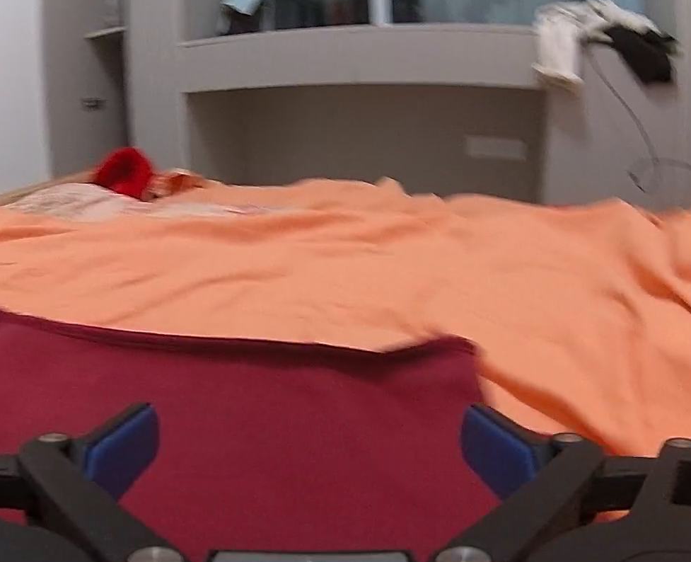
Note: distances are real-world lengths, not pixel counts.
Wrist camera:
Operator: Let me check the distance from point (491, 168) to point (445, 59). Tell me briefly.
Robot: Looks like 2.2 ft.
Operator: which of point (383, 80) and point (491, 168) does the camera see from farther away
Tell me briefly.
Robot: That would be point (491, 168).
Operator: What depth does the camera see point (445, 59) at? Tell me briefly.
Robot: Roughly 5.3 ft.
